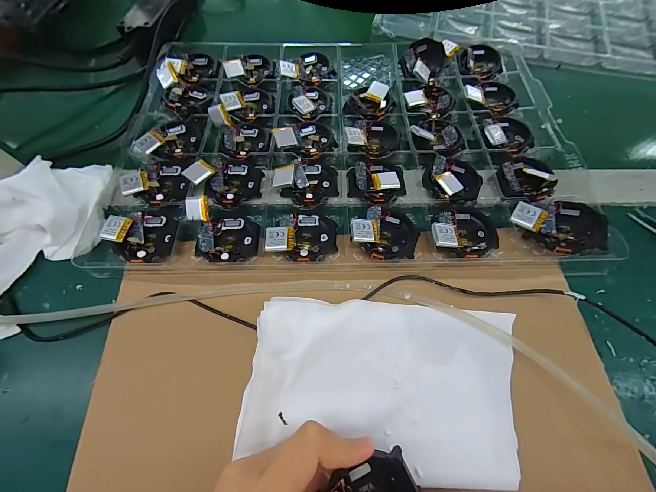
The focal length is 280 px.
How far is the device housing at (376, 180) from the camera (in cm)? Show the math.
Endpoints: (348, 183), (404, 183)
Actual span ≈ 5.4 cm
Apparent span = 404 - 348 = 56 px
Depth = focal length · actual span / apparent span = 280 · 5.4 / 56 = 27.0 cm
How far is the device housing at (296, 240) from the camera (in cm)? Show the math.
Endpoints: (264, 236), (337, 236)
Actual span ≈ 6.2 cm
Apparent span = 337 - 264 = 73 px
Depth = focal length · actual span / apparent span = 280 · 6.2 / 73 = 23.8 cm
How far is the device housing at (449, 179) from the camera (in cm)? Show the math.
Endpoints: (423, 172), (480, 188)
Actual span ≈ 5.6 cm
Apparent span = √((480 - 423)² + (188 - 172)²) = 59 px
Depth = focal length · actual span / apparent span = 280 · 5.6 / 59 = 26.6 cm
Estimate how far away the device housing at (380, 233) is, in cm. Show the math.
Endpoints: (351, 233), (420, 233)
Actual span ≈ 5.9 cm
Apparent span = 420 - 351 = 69 px
Depth = focal length · actual span / apparent span = 280 · 5.9 / 69 = 23.9 cm
